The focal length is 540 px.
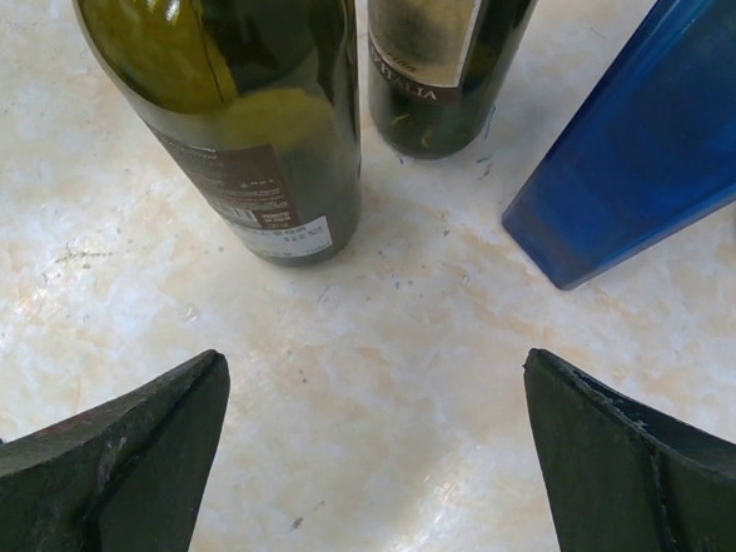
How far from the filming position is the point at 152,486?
10.0cm

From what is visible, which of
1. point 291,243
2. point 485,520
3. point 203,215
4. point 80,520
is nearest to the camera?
point 80,520

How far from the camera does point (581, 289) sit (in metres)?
0.315

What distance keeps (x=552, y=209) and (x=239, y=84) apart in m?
0.171

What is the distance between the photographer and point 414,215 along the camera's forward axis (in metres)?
0.325

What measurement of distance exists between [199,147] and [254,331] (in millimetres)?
164

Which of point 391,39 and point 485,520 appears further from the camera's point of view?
point 485,520

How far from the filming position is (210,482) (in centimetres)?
29.2

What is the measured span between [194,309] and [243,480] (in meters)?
0.098

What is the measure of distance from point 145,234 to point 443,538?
0.240m

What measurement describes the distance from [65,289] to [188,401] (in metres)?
0.239

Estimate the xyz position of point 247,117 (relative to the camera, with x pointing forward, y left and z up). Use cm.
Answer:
(14.9, 3.3, 4.3)

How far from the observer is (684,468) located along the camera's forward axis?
7.0 centimetres

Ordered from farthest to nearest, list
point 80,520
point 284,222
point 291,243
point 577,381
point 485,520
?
point 485,520 → point 291,243 → point 284,222 → point 577,381 → point 80,520

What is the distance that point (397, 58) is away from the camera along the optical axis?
0.241 m

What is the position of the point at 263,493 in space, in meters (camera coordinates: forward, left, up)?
(0.290, 0.056, -0.117)

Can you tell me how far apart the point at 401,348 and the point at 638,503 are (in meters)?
0.228

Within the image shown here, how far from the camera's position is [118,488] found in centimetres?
8.7

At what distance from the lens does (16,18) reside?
35.5 cm

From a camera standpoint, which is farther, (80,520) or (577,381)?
(577,381)

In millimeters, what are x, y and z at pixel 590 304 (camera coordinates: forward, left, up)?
(313, -131, -17)

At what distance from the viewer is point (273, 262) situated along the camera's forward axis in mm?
301

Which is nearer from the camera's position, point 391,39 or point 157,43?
point 157,43
